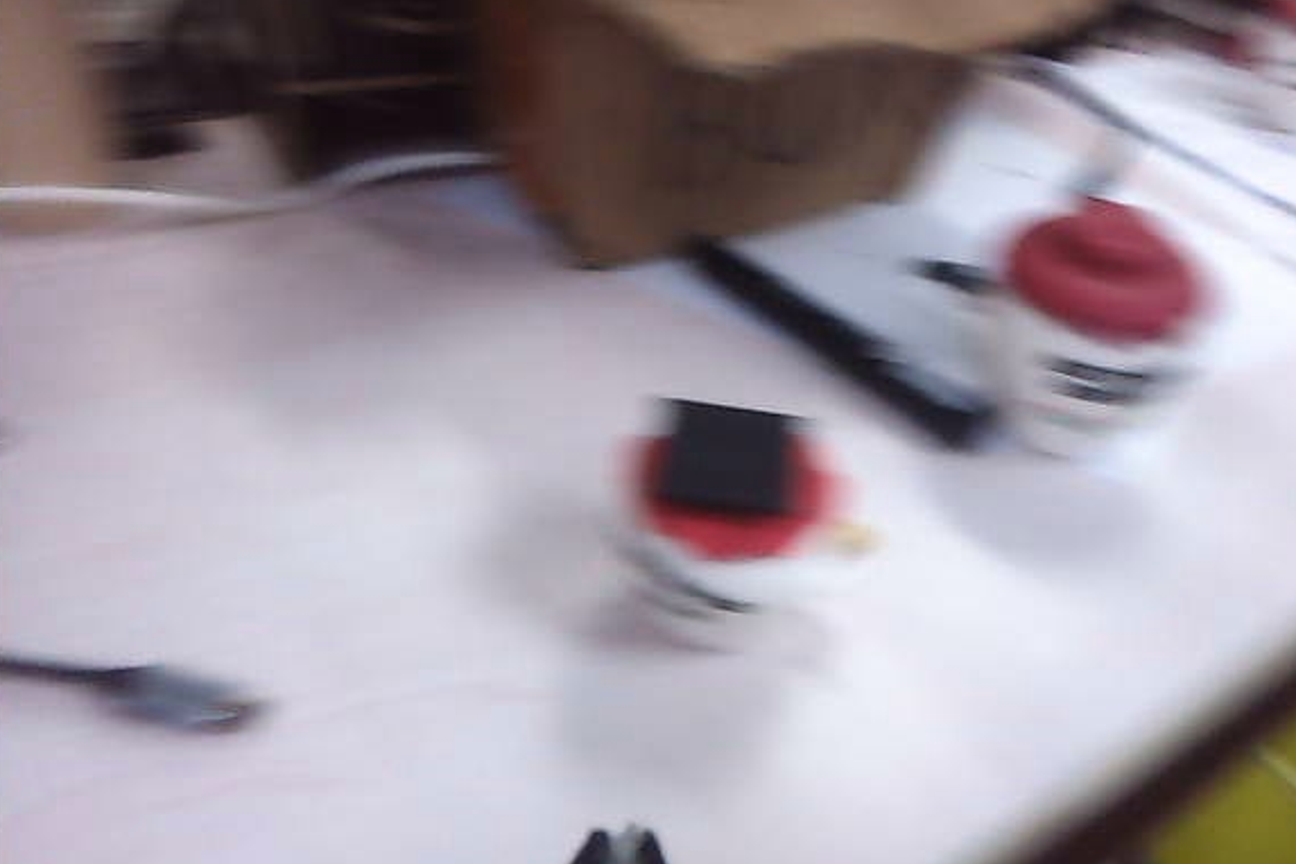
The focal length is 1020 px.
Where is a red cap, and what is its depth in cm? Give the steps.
Position in the image: (1098, 270)
Edge pixels: (1051, 221), (1156, 339)
Apparent span = √((1156 - 1051)² + (339 - 221)²) = 158 px
Physical span ≈ 4.7 cm
Distance = focal length · physical span / apparent span = 1020 · 4.7 / 158 = 30.3 cm
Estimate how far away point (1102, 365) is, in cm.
29.0
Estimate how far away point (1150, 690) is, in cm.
26.0
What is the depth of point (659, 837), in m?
0.22
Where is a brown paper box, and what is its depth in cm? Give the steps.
Position in the image: (625, 114)
Edge pixels: (501, 130), (1093, 12)
Apparent span = √((1093 - 501)² + (130 - 12)²) = 604 px
Physical span ≈ 21.7 cm
Distance = focal length · physical span / apparent span = 1020 · 21.7 / 604 = 36.6 cm
